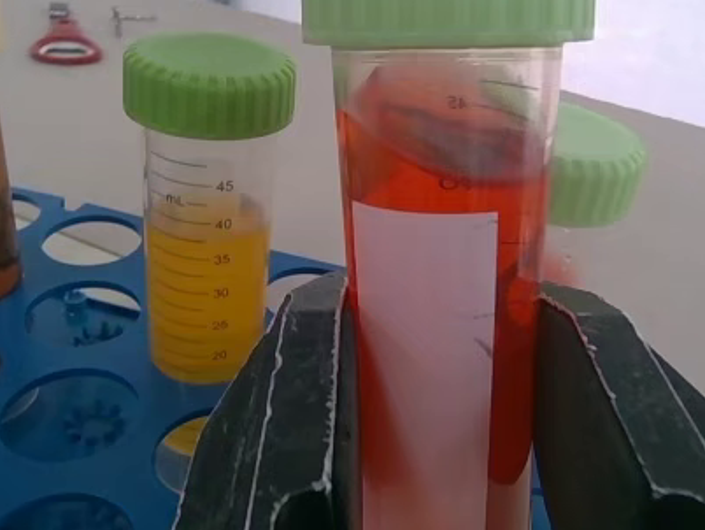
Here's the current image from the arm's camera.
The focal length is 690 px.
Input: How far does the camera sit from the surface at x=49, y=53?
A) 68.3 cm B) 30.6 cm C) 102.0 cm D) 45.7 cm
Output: D) 45.7 cm
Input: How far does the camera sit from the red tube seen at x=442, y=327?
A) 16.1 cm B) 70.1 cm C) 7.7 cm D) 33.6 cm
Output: C) 7.7 cm
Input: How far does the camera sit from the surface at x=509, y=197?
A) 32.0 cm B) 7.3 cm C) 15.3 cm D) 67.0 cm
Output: B) 7.3 cm
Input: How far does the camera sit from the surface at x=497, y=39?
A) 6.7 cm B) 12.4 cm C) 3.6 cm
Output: A) 6.7 cm
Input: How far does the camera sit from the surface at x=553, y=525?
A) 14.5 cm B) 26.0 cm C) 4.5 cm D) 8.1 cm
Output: D) 8.1 cm
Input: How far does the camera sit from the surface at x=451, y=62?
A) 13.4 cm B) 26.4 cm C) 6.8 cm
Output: C) 6.8 cm
